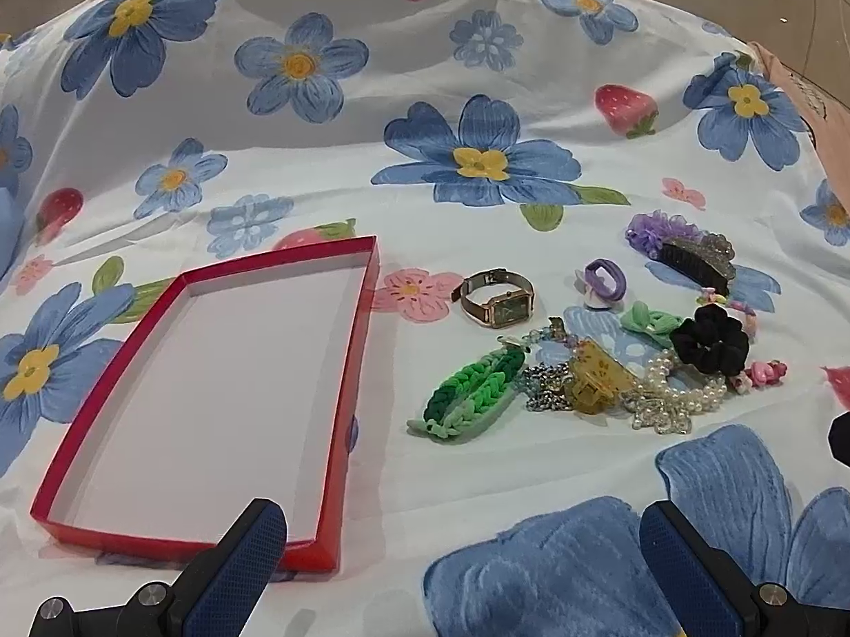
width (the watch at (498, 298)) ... 2 in
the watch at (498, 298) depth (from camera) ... 12 in
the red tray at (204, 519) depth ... 7 in
